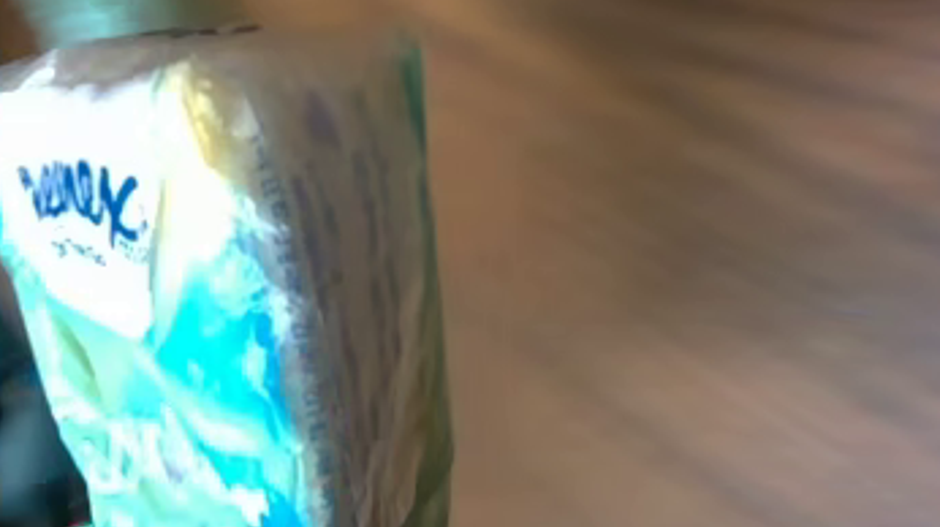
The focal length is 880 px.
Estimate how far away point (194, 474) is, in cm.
9.1
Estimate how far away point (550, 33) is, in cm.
15.7
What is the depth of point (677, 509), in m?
0.18
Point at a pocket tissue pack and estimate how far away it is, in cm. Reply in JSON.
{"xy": [196, 167], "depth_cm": 7.4}
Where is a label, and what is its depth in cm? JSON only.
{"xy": [69, 137], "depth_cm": 8.5}
